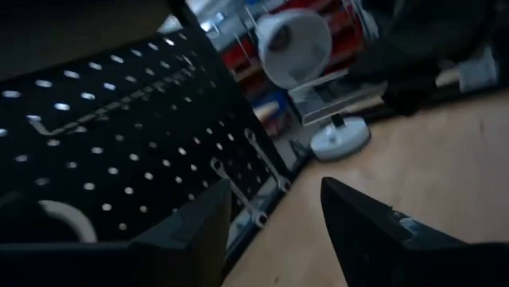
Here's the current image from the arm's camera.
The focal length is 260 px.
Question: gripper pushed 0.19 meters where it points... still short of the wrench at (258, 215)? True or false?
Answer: True

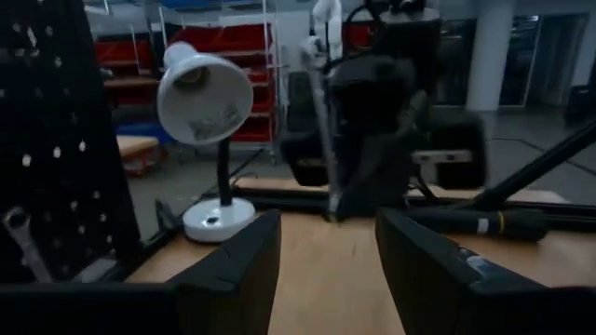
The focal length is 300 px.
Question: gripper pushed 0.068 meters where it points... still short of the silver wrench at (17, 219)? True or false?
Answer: True

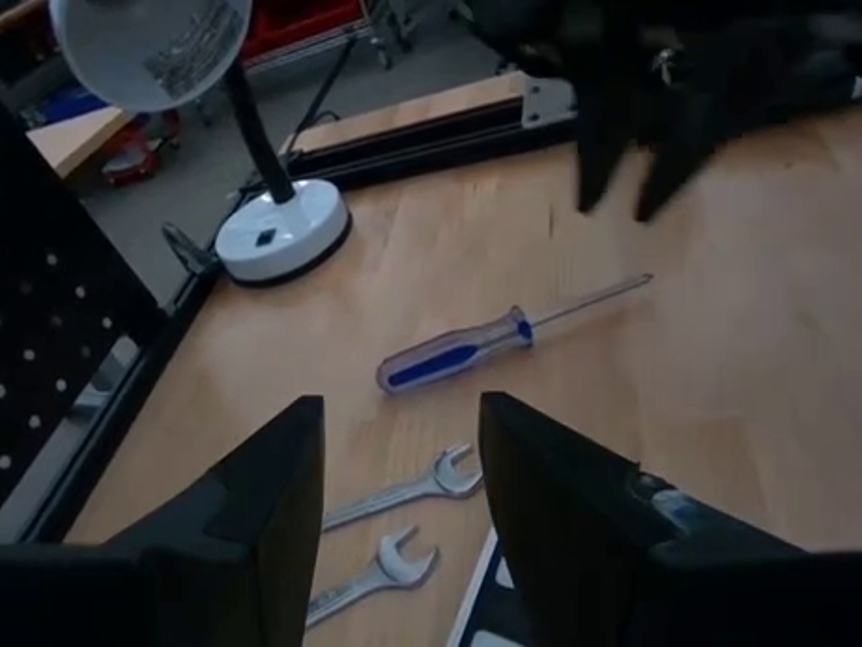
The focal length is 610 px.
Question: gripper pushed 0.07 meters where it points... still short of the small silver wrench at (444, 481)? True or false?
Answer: True

